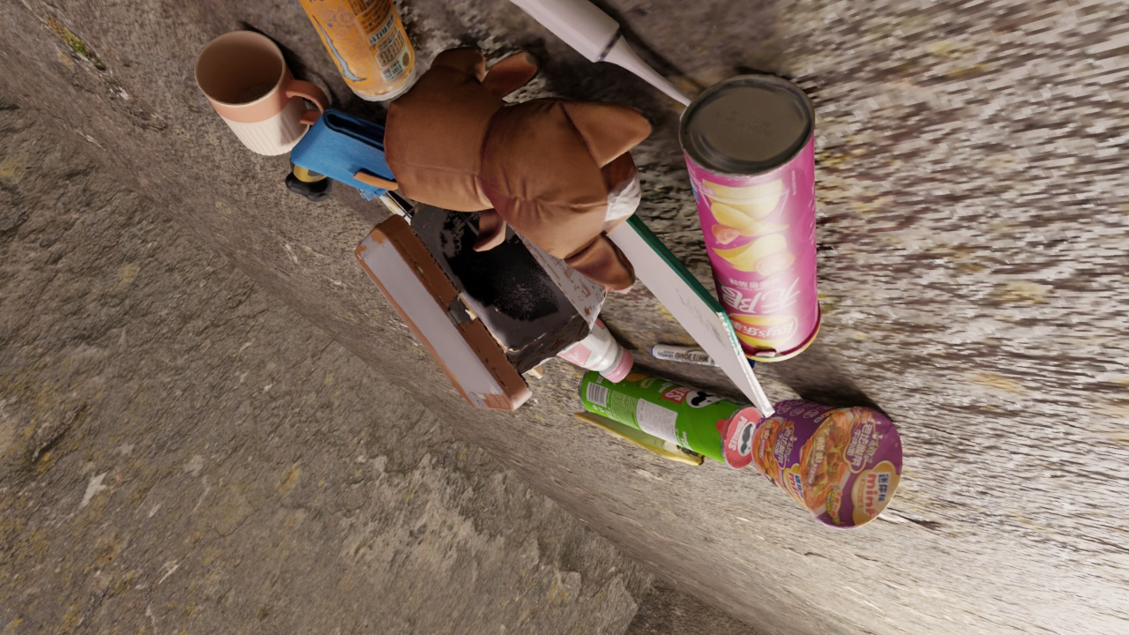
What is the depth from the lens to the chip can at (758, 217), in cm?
50.1
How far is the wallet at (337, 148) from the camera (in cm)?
81.0
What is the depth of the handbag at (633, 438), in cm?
112.4
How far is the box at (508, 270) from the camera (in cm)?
79.6
